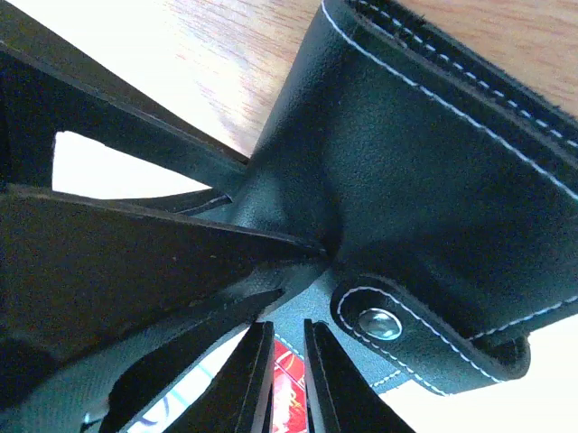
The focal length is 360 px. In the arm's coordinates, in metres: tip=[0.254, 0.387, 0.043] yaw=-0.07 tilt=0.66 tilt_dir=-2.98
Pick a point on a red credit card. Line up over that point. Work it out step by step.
Red credit card: pixel (290, 409)
Spot straight below the gripper: (317, 307)
Error right in the image ~ -0.023 m
Error up in the image ~ -0.115 m
Image right, in the arm's axes = (cos(yaw), sin(yaw)) = (cos(-0.07), sin(-0.07)) = (0.998, -0.070)
Image up, in the arm's axes = (-sin(yaw), cos(yaw)) = (0.070, 0.998)
Move = error right * image right + error up * image up = -0.023 * (0.998, -0.070) + (-0.115) * (0.070, 0.998) = (-0.031, -0.113) m
Target = tip + move = (0.254, 0.387) + (-0.031, -0.113) = (0.223, 0.274) m
Distance to move = sqrt((-0.031)**2 + (-0.113)**2) = 0.117 m
Lined up to begin with (within 0.02 m)? 0.117 >= 0.02, so no
